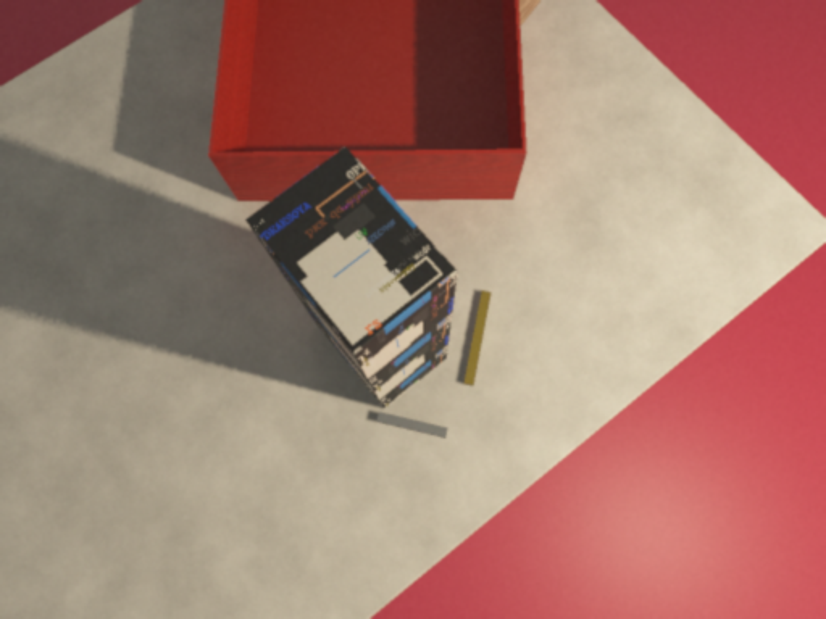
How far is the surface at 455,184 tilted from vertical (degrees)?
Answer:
0
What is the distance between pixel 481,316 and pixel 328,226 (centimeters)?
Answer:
27.1
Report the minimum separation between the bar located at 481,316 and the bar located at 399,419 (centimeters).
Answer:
4.5
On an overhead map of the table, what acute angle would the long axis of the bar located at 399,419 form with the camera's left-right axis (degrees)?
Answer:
13
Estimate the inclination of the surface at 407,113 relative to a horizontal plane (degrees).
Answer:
0
